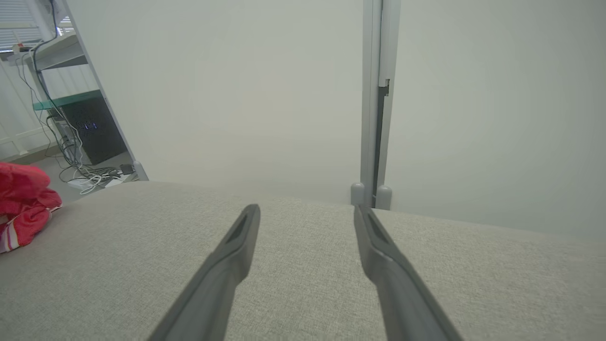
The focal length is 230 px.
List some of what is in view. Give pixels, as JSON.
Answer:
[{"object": "garment", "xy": [23, 198]}]

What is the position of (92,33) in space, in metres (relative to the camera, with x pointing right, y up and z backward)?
(-0.707, 0.522, -0.751)

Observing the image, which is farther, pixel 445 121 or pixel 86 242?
pixel 445 121

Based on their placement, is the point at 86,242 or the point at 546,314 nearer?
the point at 546,314

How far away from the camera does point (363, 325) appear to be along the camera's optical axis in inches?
7.42

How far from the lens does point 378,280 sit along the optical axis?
82 mm

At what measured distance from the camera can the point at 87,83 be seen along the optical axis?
2226mm

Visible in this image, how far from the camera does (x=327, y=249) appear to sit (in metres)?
0.27

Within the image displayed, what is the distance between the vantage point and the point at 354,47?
50.9cm

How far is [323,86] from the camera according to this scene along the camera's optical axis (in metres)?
0.57

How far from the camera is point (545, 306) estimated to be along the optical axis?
7.43 inches

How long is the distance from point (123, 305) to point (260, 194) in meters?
0.24

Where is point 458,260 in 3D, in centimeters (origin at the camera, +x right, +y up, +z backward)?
(16.4, -7.6, -24.2)

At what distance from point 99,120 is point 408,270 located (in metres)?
2.35

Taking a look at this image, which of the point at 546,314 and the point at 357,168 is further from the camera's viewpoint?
the point at 357,168

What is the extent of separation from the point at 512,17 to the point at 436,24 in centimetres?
12.2

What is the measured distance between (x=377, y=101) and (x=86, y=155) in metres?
2.06

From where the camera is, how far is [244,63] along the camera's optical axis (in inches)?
24.56
